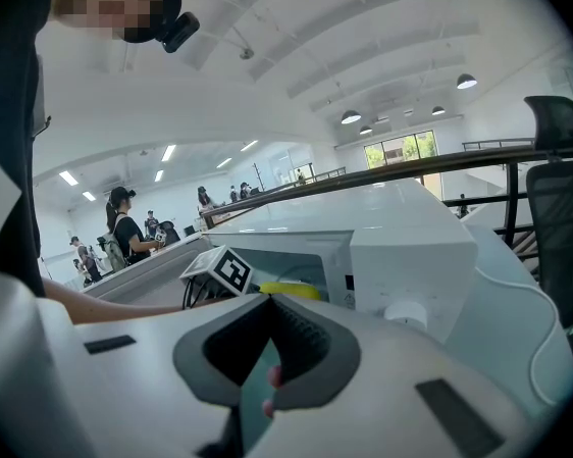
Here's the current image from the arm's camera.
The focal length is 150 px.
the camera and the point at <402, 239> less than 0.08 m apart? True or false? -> False
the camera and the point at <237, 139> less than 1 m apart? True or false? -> False
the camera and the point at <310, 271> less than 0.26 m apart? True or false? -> False
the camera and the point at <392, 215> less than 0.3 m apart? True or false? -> True
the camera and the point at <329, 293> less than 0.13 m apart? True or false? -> False
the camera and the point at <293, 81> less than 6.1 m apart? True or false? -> True
